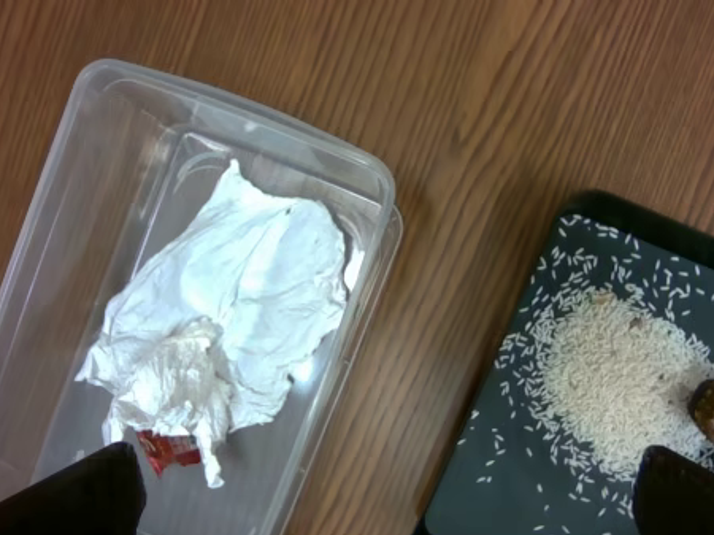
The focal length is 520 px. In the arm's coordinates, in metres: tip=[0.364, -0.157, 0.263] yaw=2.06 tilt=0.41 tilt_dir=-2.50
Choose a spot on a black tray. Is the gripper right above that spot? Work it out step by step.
Black tray: pixel (476, 534)
Spot straight below the gripper: (413, 324)
Gap right in the picture ≈ 0.046 m
Gap up in the picture ≈ -0.148 m
Picture right, in the arm's axes = (cos(yaw), sin(yaw)) = (cos(2.06), sin(2.06)) = (-0.470, 0.883)
Picture up, in the arm's axes = (-sin(yaw), cos(yaw)) = (-0.883, -0.470)
Move = gap right × picture right + gap up × picture up = 0.046 × (-0.470, 0.883) + (-0.148) × (-0.883, -0.470) = (0.109, 0.110) m
New position = tip + move = (0.364, -0.157) + (0.109, 0.110) = (0.473, -0.047) m
Distance to move = √(0.109² + 0.110²) = 0.155 m
Lined up (within 0.02 m)? 0.155 ≥ 0.02, so no
